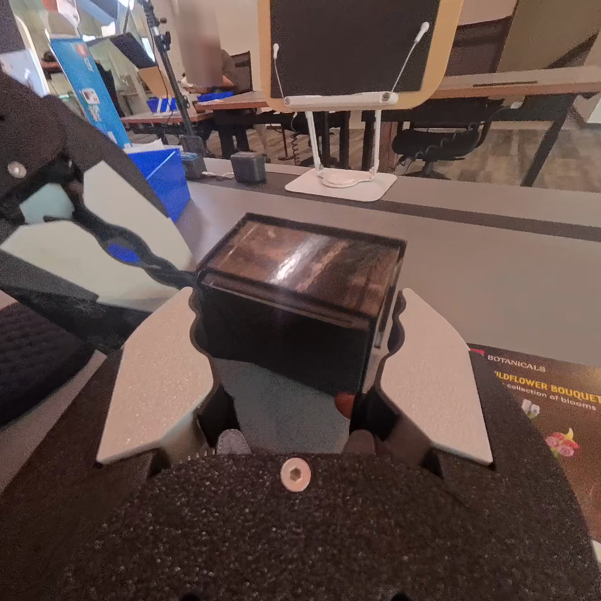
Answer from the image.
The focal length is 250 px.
The camera is separated from the surface at (578, 201) by 43 cm.
Comparing how far the surface at (231, 115) and the surface at (159, 280) are from the camera, the nearer is the surface at (159, 280).
Looking through the camera, the surface at (269, 301) is about 14 cm away.
